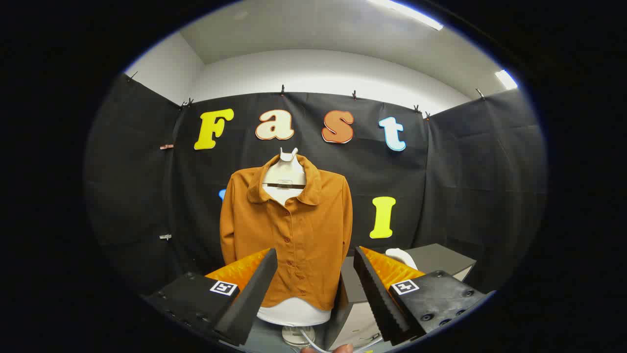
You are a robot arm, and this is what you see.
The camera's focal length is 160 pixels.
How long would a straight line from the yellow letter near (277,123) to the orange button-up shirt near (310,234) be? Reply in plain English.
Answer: roughly 75.4 cm
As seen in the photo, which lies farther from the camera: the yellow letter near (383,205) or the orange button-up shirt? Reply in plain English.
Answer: The yellow letter, I'd say.
